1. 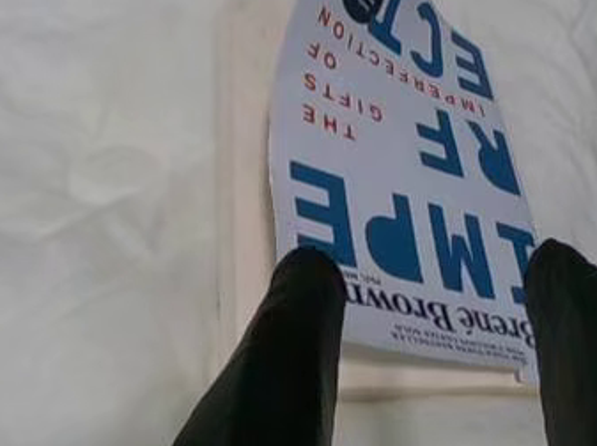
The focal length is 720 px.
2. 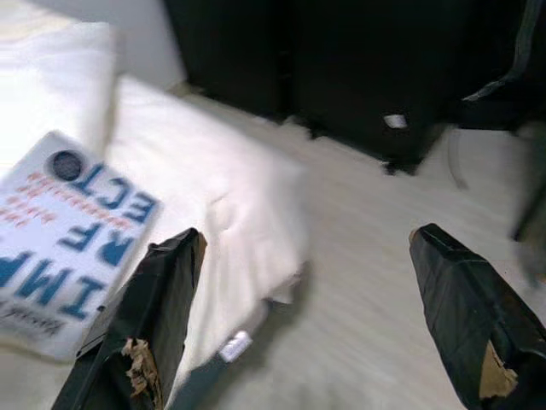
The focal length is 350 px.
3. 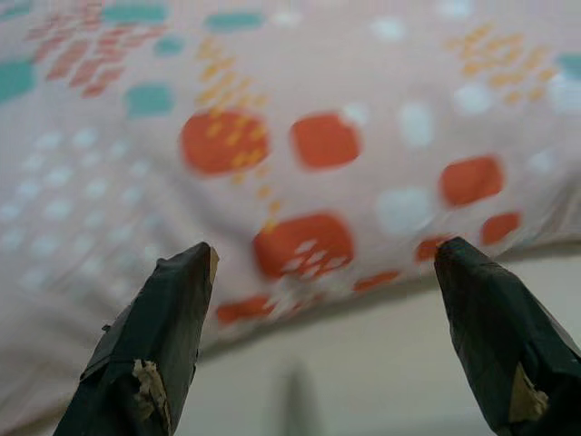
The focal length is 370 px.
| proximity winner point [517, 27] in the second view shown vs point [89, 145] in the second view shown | Point [89, 145] in the second view shown |
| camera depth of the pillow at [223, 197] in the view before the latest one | 0.464 metres |
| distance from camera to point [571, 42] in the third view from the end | 0.416 metres |
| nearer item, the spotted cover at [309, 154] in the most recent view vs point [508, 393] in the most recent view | Point [508, 393] in the most recent view |
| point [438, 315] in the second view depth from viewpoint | 0.087 metres |
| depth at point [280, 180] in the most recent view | 0.157 metres |
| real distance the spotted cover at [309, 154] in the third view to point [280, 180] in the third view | 0.016 metres |
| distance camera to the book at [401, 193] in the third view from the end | 0.285 metres |
